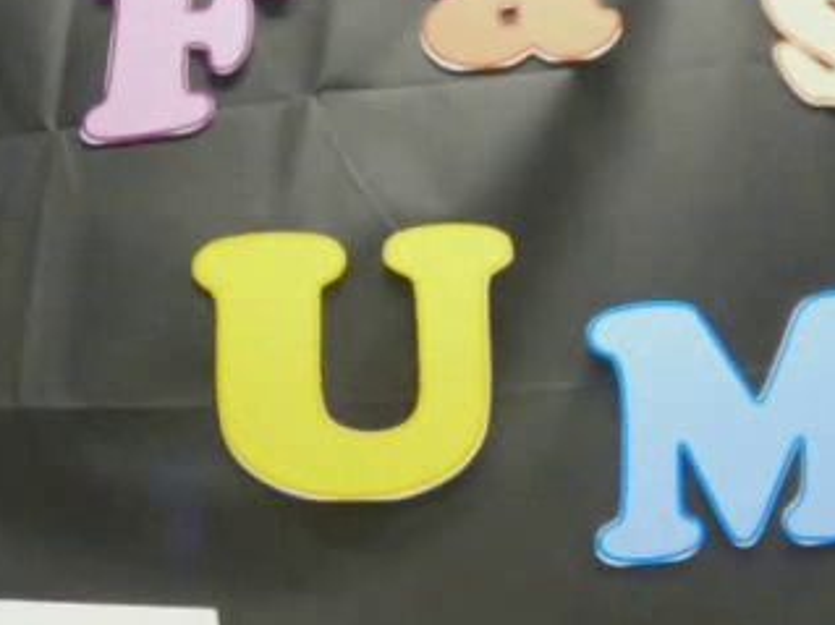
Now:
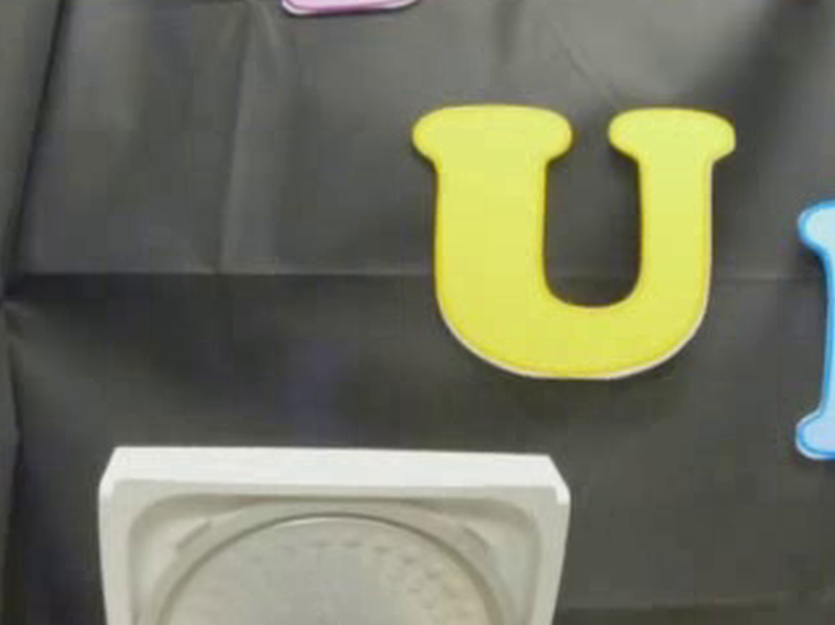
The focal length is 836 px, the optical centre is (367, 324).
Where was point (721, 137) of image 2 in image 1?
[498, 249]
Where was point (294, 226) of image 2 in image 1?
[87, 359]
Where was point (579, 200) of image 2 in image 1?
[356, 324]
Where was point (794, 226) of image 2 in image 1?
[583, 333]
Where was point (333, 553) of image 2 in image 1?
out of view
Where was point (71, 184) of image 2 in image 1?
out of view
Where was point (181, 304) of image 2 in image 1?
out of view
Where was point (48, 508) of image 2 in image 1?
out of view
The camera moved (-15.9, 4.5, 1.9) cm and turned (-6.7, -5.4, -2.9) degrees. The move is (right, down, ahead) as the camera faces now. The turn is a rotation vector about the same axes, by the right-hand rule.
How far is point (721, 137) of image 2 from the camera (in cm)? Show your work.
Match in image 1: (498, 249)
Lens distortion: too large to triangulate
Estimated depth ~ 86.9 cm
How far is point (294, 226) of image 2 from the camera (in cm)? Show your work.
Match in image 1: (87, 359)
Lens distortion: too large to triangulate
Estimated depth ~ 98.8 cm
